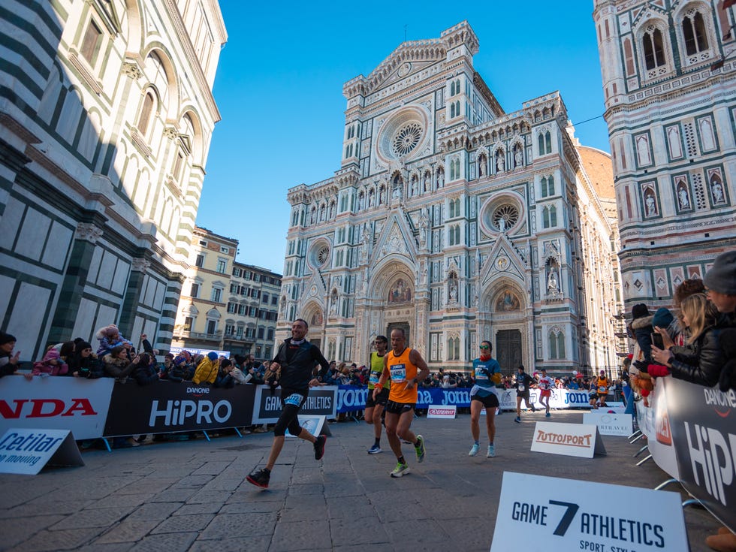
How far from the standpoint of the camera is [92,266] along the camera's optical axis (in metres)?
11.0

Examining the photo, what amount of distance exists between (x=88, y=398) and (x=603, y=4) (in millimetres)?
30251

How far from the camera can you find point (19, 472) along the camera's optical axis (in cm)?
456

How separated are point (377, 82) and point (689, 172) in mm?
27023

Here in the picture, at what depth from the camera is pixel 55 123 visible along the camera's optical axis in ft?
30.6

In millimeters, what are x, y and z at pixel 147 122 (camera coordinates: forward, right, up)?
(13844, -7687, 5343)

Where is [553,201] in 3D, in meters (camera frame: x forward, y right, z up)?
(23.73, 11.07, 4.45)

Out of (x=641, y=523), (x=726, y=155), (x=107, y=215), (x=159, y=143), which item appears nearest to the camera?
(x=641, y=523)

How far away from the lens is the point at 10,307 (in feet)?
27.4

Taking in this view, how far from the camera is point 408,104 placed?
33.7 metres

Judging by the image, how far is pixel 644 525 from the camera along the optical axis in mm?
2004

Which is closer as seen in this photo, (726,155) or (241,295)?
(726,155)

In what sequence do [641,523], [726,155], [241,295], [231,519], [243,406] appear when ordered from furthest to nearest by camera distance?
[241,295] → [726,155] → [243,406] → [231,519] → [641,523]

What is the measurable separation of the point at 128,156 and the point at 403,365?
11.9 m

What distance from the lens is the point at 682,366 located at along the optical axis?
3025 millimetres

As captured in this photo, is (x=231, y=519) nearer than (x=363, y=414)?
Yes

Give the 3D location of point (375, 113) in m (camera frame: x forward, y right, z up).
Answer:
(36.09, 0.65, 14.82)

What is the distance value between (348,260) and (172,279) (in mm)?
17057

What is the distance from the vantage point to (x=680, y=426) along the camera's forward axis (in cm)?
359

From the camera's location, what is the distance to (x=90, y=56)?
10461 mm

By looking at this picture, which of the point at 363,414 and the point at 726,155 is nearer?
the point at 363,414

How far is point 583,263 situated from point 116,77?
90.1 ft

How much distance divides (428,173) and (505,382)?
17010 millimetres
